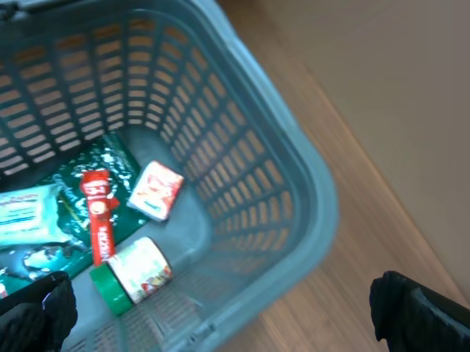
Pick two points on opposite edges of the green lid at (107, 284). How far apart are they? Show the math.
Actual size ≈ 6.3 cm
Edge pixels: (97, 268), (125, 312)
Size in the image = √((125 - 97)² + (312 - 268)²) = 52 px
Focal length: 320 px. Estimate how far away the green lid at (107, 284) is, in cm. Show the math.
Depth = focal length · actual size / size in the image = 320 · 6.3 / 52 = 38.8 cm
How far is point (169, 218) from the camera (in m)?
0.479
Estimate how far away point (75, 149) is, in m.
0.448
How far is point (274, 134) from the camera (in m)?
0.295
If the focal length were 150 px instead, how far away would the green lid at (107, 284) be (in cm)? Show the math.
Depth = focal length · actual size / size in the image = 150 · 6.3 / 52 = 18.2 cm
